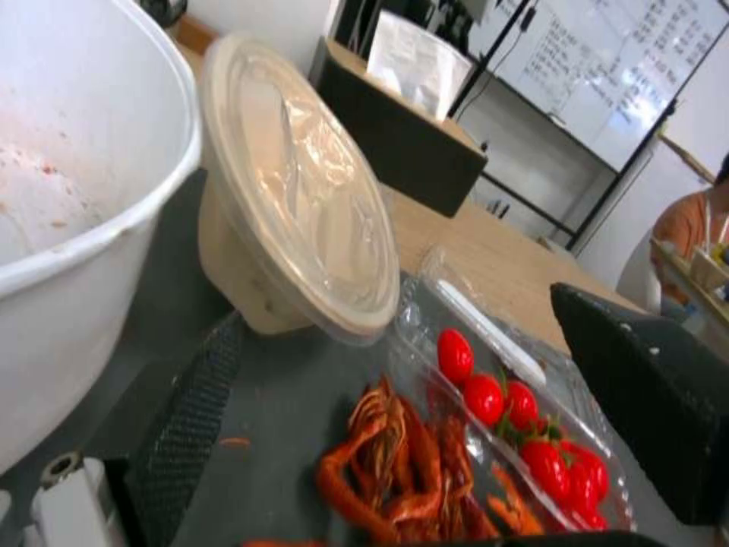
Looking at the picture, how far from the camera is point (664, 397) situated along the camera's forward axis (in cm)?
7.7

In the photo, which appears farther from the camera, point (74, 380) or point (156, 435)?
point (74, 380)

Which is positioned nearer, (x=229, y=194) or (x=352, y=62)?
(x=229, y=194)

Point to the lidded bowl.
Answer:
(297, 199)

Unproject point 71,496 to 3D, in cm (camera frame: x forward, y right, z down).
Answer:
(6.3, -5.0, 2.8)

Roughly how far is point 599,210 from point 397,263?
3.289 meters

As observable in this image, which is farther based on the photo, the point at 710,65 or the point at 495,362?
the point at 710,65

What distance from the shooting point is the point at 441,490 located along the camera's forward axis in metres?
0.200

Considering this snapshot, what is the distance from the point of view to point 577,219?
3.156m

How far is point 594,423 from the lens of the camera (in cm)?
36.1

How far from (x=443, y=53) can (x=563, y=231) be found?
3.140 metres

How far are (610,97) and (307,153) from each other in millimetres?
2789

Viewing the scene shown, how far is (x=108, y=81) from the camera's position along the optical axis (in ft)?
0.616

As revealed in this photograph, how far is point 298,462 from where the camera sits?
0.191 metres

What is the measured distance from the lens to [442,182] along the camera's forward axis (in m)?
0.486

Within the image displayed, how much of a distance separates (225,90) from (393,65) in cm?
33.3

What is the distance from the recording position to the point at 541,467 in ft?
0.798

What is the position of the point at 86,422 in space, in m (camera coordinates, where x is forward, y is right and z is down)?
(0.155, -0.117, 0.046)
